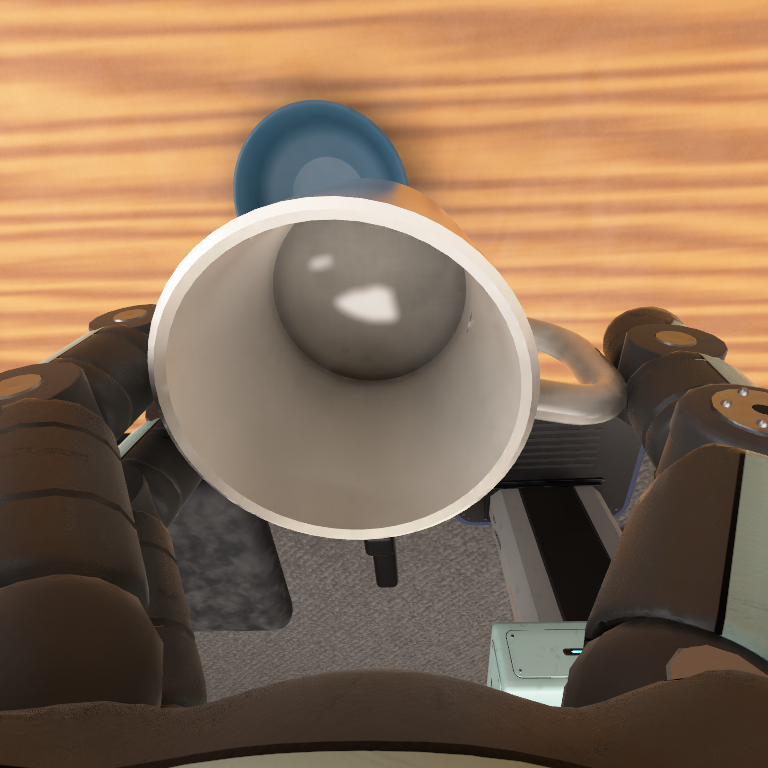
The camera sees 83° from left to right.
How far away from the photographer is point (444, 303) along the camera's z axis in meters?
0.174

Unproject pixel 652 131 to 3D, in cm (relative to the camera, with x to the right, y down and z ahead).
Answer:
(19.0, -17.8, 30.3)

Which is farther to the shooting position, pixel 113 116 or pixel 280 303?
pixel 113 116

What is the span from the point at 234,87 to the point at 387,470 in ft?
0.984

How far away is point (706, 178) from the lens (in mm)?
317

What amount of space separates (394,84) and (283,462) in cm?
28.2

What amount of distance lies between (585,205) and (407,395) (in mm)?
254

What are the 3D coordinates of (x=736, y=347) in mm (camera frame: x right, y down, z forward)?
(316, -33, 384)

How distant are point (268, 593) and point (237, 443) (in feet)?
3.131

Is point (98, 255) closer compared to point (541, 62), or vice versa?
point (541, 62)

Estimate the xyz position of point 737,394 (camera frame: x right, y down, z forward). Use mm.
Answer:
(73, 2, 88)

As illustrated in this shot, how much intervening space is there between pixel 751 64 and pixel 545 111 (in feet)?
0.434

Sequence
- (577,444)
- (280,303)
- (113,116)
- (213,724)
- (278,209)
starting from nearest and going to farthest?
(213,724), (278,209), (280,303), (113,116), (577,444)

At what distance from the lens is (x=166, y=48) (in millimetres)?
287

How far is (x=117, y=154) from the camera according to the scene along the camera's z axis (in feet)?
1.048

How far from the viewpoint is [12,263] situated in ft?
1.192

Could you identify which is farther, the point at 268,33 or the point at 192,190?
the point at 192,190

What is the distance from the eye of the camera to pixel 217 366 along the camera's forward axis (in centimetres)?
12.6

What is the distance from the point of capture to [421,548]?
1.667m

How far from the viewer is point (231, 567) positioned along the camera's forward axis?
2.937ft

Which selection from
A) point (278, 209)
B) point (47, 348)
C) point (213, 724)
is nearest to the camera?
point (213, 724)

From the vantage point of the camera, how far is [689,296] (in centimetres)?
36.2

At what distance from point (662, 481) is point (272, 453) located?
0.102 m
